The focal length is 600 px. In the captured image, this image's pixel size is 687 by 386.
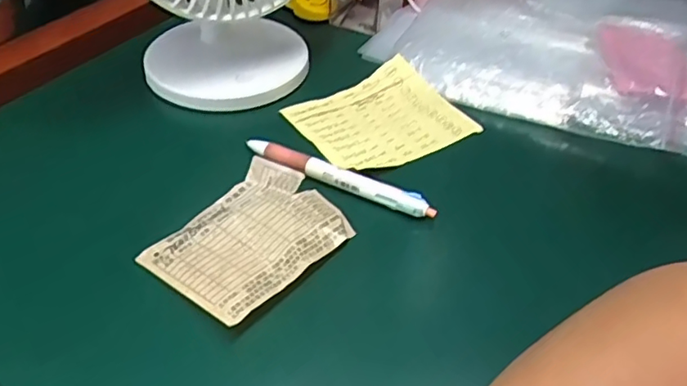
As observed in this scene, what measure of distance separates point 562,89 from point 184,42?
324 millimetres

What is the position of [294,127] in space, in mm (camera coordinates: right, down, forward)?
(-39, -51, 472)

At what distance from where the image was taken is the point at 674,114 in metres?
0.48

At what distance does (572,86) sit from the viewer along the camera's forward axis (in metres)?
0.49

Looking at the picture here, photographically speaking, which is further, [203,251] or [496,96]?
[496,96]

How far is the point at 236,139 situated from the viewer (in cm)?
47.9

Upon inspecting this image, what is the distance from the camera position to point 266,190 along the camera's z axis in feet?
1.32

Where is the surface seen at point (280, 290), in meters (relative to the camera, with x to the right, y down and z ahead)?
(-0.035, 0.055, 0.337)

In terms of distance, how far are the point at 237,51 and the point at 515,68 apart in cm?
23.9

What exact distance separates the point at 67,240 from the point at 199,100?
0.15 m

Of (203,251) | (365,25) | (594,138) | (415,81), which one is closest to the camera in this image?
(203,251)

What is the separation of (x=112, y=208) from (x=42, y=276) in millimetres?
71

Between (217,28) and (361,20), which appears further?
(361,20)

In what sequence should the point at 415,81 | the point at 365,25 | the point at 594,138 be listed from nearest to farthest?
the point at 594,138, the point at 415,81, the point at 365,25

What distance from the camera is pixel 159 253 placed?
0.36 meters

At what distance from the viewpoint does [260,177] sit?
410 mm

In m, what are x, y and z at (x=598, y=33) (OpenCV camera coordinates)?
(0.234, -0.147, 0.555)

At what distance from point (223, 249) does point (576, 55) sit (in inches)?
13.97

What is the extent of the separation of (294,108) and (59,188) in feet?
0.63

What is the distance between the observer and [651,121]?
46.9 centimetres

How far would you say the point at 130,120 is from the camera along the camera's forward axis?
0.48m

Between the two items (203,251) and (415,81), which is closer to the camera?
(203,251)

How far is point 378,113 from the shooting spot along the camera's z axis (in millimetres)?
495
